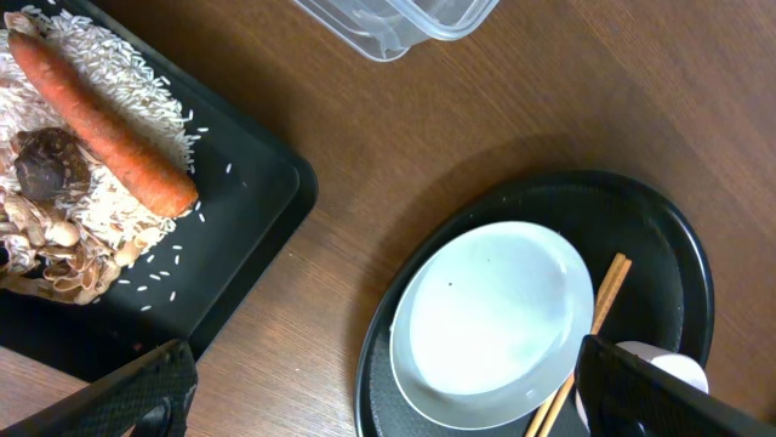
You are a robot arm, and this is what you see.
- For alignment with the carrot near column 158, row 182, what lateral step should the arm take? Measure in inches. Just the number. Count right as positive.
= -5.3
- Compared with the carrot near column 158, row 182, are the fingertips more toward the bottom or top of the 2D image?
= bottom
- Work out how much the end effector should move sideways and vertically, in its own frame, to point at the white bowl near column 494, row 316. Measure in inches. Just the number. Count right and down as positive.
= +3.6, +6.1
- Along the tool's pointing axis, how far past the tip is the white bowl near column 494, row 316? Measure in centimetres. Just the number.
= 20.1
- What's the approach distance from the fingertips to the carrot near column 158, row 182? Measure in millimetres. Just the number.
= 142
